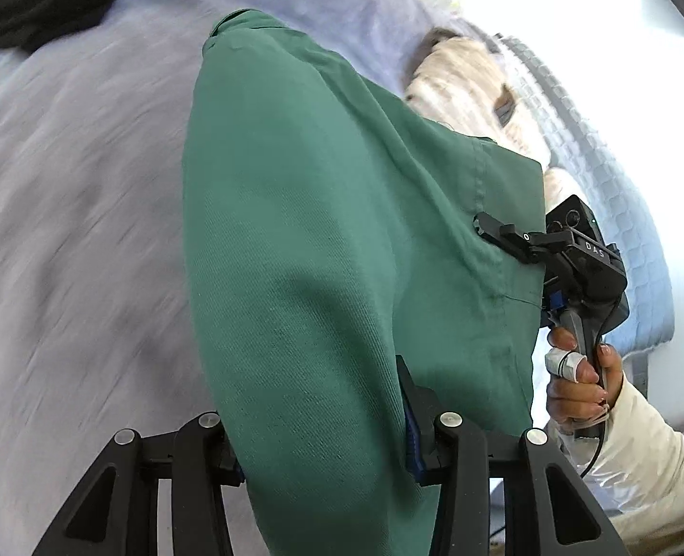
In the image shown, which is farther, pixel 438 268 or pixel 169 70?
pixel 169 70

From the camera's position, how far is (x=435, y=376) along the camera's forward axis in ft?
0.527

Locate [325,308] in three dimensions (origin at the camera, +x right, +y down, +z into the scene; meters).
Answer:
(-0.005, 0.009, 0.084)

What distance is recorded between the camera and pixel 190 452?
59mm

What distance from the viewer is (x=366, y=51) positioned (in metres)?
0.517

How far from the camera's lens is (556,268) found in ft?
0.620

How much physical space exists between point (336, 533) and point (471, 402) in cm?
13.4

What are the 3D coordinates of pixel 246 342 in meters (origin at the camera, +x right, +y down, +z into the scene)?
(-0.026, 0.018, 0.076)

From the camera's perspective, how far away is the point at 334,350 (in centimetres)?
8.3

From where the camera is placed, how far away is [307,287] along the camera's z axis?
84mm

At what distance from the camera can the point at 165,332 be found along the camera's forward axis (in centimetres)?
19.1

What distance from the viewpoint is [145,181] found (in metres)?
0.207

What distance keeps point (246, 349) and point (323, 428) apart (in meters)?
0.030

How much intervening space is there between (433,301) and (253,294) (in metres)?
0.126

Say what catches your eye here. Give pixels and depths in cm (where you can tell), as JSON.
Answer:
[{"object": "pale lilac blanket", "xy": [65, 209]}, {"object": "green garment", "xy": [328, 257], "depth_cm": 8.9}, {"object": "striped cream cloth", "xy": [467, 80], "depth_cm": 54.7}]

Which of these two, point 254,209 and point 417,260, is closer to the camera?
point 254,209

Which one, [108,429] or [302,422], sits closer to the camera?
[302,422]

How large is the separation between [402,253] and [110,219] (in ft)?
0.725
